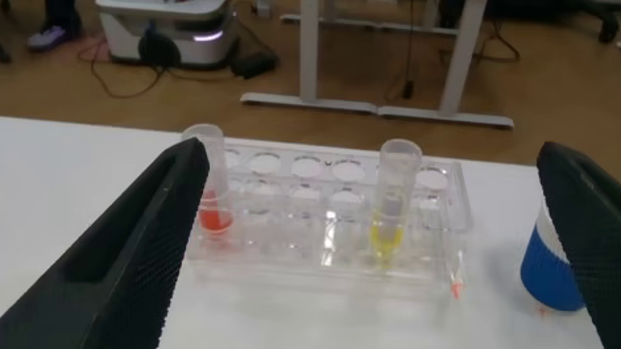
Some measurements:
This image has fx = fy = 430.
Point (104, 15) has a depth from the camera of 6.6 ft.
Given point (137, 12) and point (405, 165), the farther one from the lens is point (137, 12).
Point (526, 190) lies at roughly 1.5 ft from the camera.
